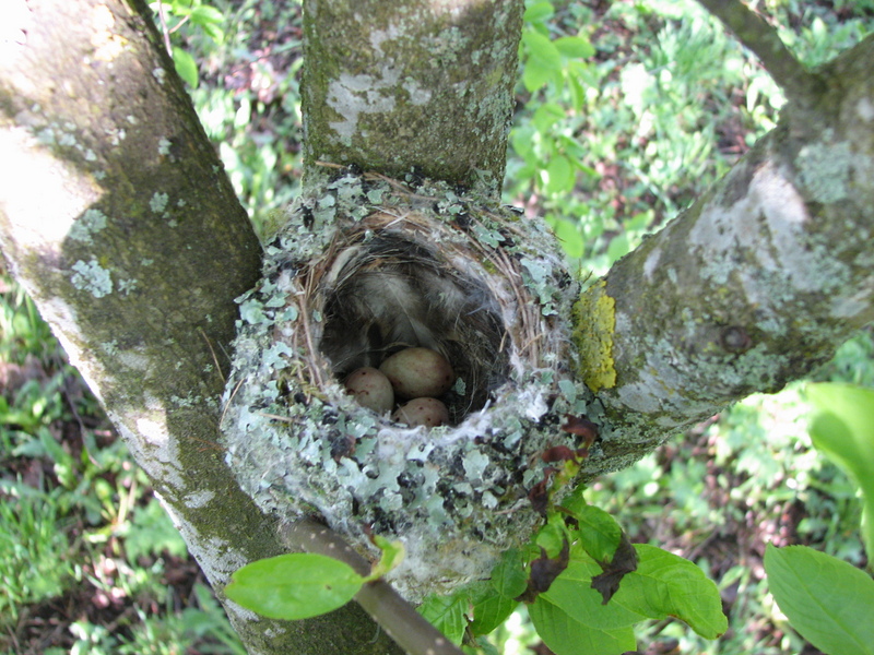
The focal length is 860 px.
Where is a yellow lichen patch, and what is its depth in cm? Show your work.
Position in the image: (595, 336)
Edge pixels: (593, 285), (597, 392)
Apparent size = sqrt((597 - 593)^2 + (392 - 285)^2) = 107 px
Real size ≈ 2.3 cm
Depth = focal length * real size / apparent size = 860 * 2.3 / 107 = 18.5 cm
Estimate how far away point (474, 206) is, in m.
0.220
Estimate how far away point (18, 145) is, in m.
0.160
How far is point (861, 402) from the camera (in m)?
0.106
